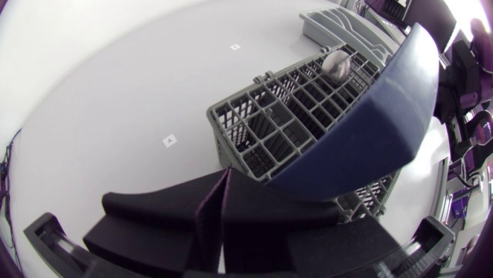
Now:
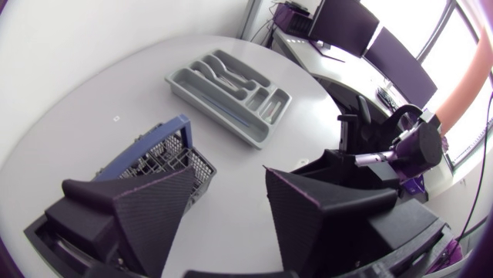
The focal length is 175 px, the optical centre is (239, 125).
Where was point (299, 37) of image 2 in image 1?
[390, 21]
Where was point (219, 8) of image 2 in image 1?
out of view
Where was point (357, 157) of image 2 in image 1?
moved
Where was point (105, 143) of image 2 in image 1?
[220, 71]
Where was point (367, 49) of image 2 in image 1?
[445, 48]
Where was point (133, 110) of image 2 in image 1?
[259, 41]
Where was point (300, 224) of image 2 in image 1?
on the gripper
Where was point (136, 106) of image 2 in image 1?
[262, 38]
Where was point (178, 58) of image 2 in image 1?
[295, 7]
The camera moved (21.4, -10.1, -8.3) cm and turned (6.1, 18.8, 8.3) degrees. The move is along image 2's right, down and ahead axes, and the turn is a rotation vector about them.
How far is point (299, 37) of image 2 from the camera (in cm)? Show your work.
Match in image 1: (390, 21)
Lens distortion: too large to triangulate
Estimated depth: about 120.7 cm
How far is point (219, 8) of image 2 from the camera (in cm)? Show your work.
Match in image 1: out of view, so can't triangulate
Estimated depth: about 88.4 cm
